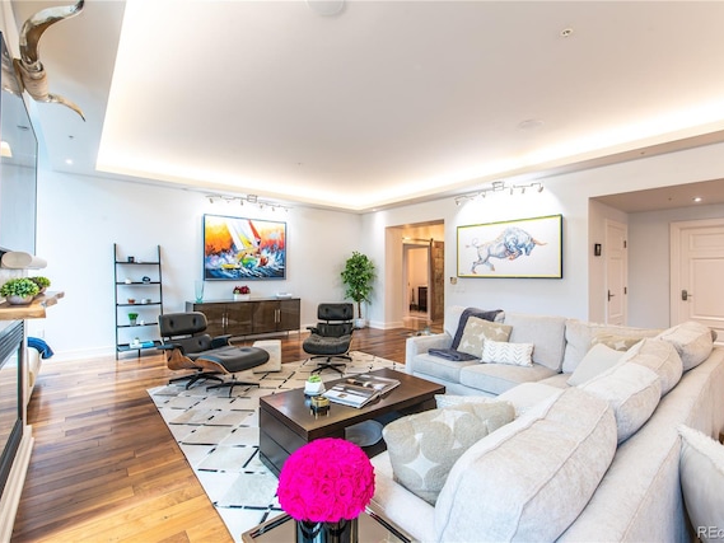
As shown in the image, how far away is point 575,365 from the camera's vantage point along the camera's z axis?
2.92 m

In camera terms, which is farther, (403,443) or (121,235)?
(121,235)

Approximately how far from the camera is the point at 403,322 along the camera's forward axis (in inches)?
336

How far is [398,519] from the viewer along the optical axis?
100 cm

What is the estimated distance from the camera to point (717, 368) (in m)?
1.93

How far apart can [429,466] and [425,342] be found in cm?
266

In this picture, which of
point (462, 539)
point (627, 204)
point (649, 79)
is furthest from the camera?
point (627, 204)

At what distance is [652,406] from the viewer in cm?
127

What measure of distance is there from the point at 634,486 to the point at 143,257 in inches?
254

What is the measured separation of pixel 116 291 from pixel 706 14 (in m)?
7.00

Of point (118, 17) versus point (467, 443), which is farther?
point (118, 17)

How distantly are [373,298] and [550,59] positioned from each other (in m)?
6.08

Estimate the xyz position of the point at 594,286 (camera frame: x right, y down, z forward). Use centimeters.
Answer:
(323, 21, 485)

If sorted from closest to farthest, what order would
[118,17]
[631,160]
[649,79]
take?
1. [118,17]
2. [649,79]
3. [631,160]

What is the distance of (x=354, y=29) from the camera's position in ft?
7.74

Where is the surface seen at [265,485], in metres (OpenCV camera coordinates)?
(-0.57, 1.28, 2.15)

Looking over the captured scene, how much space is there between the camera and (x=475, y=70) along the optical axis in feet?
9.23

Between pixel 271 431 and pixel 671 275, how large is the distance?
6.30 metres

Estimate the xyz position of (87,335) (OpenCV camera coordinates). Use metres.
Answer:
(-3.96, 0.92, 5.29)

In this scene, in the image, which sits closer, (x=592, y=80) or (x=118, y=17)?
(x=118, y=17)

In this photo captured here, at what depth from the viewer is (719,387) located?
1.97 m

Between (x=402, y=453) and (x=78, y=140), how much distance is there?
4668 mm

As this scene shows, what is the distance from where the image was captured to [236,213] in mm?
6718
